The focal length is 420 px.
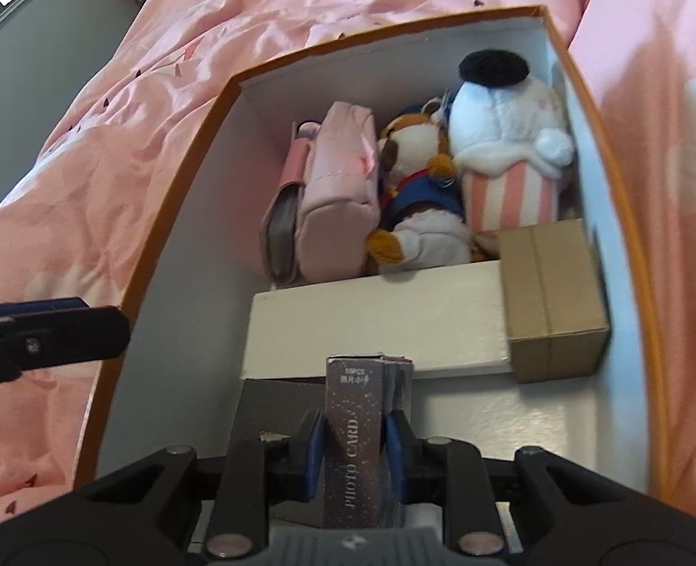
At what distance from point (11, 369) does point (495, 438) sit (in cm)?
21.2

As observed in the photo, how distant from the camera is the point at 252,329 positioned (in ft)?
0.854

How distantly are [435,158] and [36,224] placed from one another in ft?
1.217

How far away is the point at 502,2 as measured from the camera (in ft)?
1.104

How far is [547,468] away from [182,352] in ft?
0.631

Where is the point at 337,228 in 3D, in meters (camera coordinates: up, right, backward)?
(0.028, -0.006, -0.224)

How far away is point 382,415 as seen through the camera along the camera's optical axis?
12.6 cm

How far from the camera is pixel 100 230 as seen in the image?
0.366m

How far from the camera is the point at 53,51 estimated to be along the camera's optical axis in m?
1.240

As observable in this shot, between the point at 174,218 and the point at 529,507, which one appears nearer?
the point at 529,507

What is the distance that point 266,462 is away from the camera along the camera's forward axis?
0.270 feet

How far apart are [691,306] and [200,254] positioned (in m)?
0.264

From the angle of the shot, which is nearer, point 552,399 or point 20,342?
point 20,342

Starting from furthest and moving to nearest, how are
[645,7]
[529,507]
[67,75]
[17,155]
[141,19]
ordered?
1. [67,75]
2. [17,155]
3. [141,19]
4. [645,7]
5. [529,507]

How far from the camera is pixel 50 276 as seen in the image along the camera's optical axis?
323mm

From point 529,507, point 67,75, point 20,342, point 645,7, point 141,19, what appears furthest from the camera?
point 67,75

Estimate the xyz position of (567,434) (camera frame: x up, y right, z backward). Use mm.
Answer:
(-74, 110, -185)

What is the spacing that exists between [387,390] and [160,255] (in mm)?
145

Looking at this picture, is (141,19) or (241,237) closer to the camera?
(241,237)

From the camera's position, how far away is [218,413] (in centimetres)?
23.9

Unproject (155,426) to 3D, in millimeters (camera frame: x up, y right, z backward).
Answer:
(-71, -98, -193)

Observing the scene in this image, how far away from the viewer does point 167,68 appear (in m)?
0.475

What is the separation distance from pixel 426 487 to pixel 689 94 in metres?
0.248
